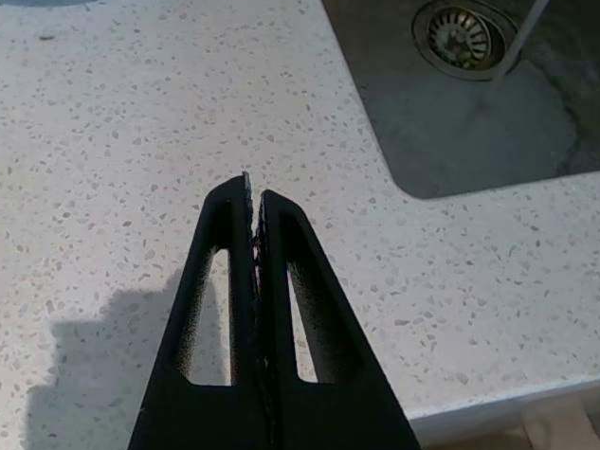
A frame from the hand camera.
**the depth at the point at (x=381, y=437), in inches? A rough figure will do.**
3

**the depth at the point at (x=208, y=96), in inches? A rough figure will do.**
13

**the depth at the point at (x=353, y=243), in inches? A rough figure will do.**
12

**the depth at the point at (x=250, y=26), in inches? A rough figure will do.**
14

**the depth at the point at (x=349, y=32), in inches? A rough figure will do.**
27

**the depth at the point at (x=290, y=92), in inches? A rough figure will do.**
14

